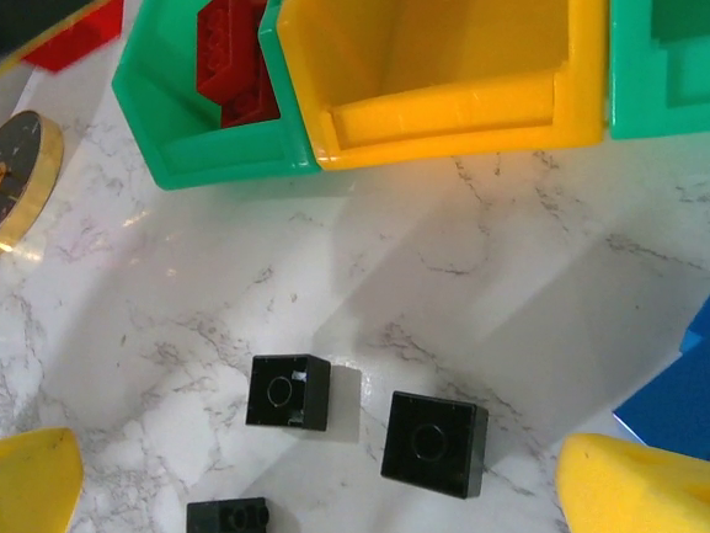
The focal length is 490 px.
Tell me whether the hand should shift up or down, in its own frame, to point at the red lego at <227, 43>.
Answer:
up
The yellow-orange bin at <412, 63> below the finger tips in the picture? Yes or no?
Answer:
no
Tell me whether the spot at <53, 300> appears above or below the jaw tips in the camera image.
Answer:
above
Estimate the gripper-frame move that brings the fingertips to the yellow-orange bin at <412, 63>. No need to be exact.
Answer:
5 cm to the right / 6 cm up / 21 cm forward
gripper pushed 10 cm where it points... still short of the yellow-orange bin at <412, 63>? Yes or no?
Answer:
yes
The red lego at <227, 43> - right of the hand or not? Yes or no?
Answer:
no
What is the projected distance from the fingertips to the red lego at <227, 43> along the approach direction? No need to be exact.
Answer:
25 cm
